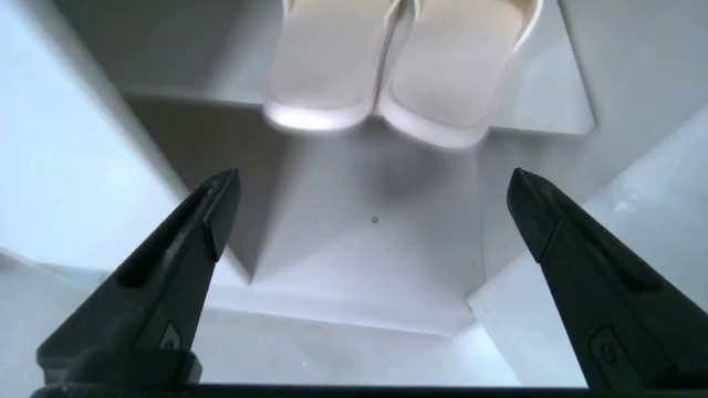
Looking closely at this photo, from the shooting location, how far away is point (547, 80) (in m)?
0.259

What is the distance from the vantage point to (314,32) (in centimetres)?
25.8

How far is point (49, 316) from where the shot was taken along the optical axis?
0.532m

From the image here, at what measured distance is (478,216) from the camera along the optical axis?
1.465ft

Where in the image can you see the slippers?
(404,66)
